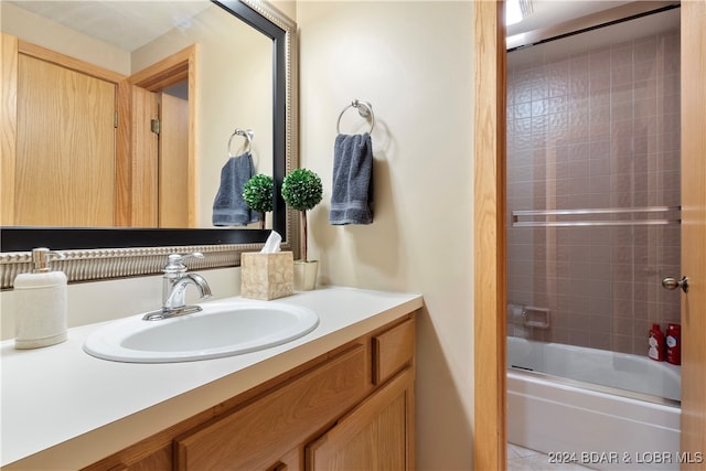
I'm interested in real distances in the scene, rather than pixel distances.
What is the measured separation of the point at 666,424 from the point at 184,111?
2.13 m

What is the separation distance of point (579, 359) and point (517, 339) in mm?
360

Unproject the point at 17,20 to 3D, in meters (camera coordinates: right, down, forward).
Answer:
(-0.71, -0.46, 0.70)

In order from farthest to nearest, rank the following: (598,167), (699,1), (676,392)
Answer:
(598,167) → (676,392) → (699,1)

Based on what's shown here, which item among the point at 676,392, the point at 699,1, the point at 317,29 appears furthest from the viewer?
the point at 676,392

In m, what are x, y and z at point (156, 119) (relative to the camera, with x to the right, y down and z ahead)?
(-0.56, -0.33, 0.94)

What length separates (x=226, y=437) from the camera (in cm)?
50

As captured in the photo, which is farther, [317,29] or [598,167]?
[598,167]

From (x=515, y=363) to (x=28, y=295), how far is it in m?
2.27

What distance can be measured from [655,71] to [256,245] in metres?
2.40

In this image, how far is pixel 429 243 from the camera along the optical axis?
1100 millimetres

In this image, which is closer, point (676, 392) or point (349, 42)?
point (349, 42)

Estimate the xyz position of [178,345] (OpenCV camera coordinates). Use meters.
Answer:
(-0.43, 0.27, 0.82)

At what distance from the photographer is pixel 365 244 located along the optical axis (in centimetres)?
123

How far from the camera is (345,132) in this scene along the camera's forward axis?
4.18 ft

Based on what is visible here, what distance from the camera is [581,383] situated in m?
1.55

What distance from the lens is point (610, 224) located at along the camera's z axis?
2023 mm

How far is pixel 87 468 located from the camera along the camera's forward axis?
1.18 feet

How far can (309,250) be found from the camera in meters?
1.38

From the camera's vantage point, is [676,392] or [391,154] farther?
[676,392]

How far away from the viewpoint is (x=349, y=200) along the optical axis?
1.16 meters

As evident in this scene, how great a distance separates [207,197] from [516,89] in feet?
7.03

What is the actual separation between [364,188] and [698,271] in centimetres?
103
